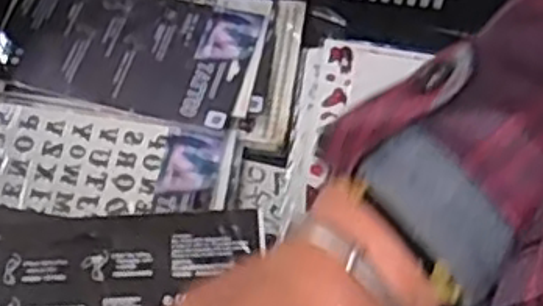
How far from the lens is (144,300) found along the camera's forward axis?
1.244 ft

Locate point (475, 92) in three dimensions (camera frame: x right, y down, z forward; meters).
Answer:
(0.076, -0.023, 0.332)

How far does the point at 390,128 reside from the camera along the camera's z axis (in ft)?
1.083

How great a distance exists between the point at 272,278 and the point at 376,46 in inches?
25.22

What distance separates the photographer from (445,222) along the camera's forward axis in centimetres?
31.7

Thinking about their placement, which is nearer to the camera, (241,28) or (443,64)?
(443,64)

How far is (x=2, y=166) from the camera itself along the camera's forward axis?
2.818 ft

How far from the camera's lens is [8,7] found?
1.003 m

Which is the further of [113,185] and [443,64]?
[113,185]

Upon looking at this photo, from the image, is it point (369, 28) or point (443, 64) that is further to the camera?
point (369, 28)

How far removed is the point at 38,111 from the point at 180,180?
17.0cm

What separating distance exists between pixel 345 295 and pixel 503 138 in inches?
3.18

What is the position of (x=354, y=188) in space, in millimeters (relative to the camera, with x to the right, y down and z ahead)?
(31, 13, 329)

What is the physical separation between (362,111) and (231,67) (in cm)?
60.3

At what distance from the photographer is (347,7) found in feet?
3.255

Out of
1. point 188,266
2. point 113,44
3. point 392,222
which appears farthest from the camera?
point 113,44

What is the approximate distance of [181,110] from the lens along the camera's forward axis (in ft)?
2.959

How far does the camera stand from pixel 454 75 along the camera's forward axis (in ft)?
1.091

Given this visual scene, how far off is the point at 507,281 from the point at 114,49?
717 mm

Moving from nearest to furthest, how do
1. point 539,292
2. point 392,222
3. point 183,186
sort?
point 539,292 → point 392,222 → point 183,186

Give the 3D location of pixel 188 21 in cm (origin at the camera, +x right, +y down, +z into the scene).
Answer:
(-9.4, -14.9, 98.1)

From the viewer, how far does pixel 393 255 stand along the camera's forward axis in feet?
1.051
